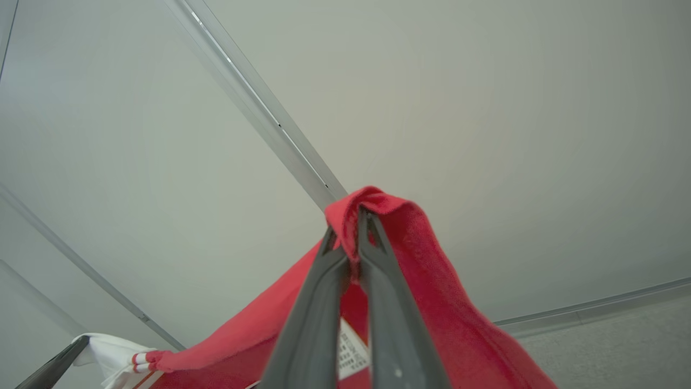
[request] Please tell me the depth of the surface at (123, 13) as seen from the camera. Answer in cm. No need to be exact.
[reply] 50 cm.
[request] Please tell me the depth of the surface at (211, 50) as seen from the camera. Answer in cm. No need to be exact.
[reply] 49 cm.
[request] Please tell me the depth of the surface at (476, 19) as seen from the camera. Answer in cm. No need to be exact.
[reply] 36 cm.
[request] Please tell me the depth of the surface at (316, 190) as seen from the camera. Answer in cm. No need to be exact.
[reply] 57 cm.
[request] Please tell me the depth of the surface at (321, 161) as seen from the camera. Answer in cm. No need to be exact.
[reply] 53 cm.
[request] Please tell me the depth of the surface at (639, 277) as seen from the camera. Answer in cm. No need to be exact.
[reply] 46 cm.
